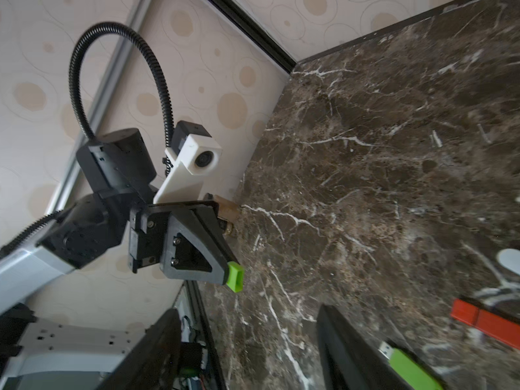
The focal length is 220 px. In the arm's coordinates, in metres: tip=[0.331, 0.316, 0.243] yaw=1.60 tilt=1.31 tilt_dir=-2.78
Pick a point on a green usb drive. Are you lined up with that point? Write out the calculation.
Green usb drive: pixel (416, 377)
Where the gripper would land if lowered straight down: (440, 358)
Offset right in the image ≈ -0.023 m
Offset up in the image ≈ -0.012 m
Image right, in the arm's axes = (cos(yaw), sin(yaw)) = (cos(1.60), sin(1.60)) = (-0.029, 1.000)
Image up, in the arm's axes = (-sin(yaw), cos(yaw)) = (-1.000, -0.029)
Move = offset right * image right + offset up * image up = -0.023 * (-0.029, 1.000) + (-0.012) * (-1.000, -0.029) = (0.013, -0.023) m
New position = tip + move = (0.331, 0.316) + (0.013, -0.023) = (0.344, 0.293) m
Length of the move = sqrt(0.013^2 + (-0.023)^2) = 0.026 m
Lined up (within 0.02 m)? 0.026 >= 0.02, so no
